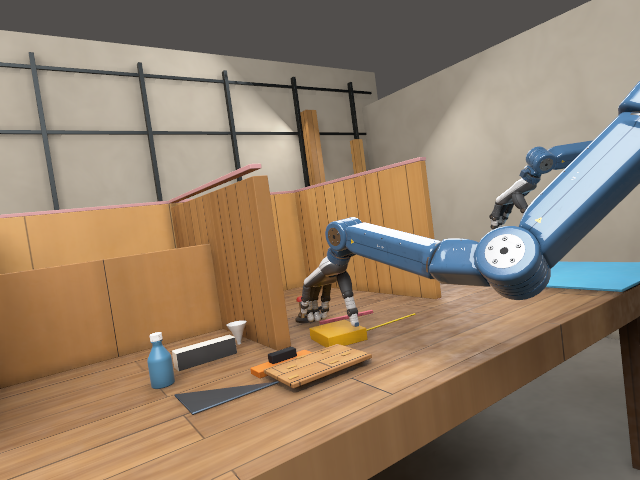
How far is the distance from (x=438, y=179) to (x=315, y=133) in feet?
4.037

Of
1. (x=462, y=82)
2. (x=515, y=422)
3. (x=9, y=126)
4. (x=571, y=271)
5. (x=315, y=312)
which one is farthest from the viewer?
(x=462, y=82)

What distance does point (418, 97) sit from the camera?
386.6cm

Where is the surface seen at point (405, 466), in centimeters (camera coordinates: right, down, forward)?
(35.3, 93.4, 171.3)

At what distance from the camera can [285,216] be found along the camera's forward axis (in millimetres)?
2263

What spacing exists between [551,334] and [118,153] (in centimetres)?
312.5

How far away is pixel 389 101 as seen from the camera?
13.696 ft

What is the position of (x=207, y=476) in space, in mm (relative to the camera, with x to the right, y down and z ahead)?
(-167, 350, 615)

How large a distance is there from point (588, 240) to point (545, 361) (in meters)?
2.217

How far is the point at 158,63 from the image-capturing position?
3351 millimetres

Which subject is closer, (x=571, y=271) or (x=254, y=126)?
(x=571, y=271)

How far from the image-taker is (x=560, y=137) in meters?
2.891

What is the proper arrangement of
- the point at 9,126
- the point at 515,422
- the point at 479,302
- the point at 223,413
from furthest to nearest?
the point at 9,126 > the point at 515,422 > the point at 479,302 > the point at 223,413

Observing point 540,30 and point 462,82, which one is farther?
point 462,82

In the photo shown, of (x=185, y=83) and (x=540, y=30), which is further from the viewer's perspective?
(x=185, y=83)

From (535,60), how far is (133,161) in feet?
10.061

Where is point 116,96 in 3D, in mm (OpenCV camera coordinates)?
(-1553, -1095, 3171)

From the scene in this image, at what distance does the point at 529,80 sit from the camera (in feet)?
9.880

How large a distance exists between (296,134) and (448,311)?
3015 millimetres

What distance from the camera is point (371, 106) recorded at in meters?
4.397

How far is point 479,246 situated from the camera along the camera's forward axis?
0.787 metres

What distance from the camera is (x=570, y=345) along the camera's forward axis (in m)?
1.110

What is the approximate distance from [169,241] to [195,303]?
0.545 metres
